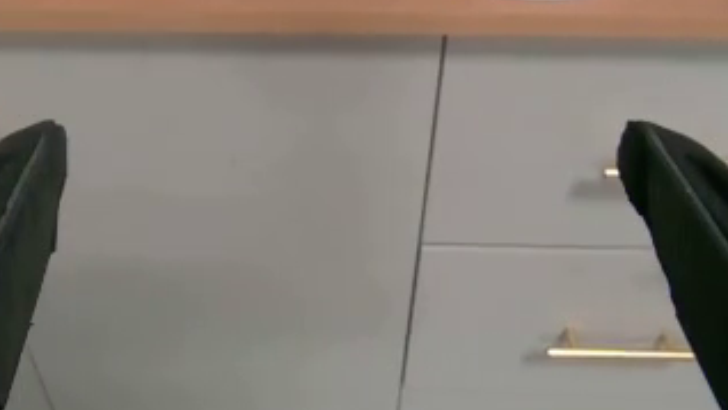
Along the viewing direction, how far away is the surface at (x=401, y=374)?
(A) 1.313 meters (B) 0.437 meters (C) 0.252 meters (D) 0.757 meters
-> D
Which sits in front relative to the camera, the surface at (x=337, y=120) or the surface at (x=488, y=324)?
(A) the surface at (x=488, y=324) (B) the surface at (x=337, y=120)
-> B
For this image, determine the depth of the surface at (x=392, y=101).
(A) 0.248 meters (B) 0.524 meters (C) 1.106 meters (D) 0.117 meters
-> B
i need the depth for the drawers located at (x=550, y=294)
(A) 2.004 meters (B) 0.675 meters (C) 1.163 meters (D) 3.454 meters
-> B
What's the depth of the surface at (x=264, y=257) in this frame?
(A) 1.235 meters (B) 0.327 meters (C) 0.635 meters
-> C
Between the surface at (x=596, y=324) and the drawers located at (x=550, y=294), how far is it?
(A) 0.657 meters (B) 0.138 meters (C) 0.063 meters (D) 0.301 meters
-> C
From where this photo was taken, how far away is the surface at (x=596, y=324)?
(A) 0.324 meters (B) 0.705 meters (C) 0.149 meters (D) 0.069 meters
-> B
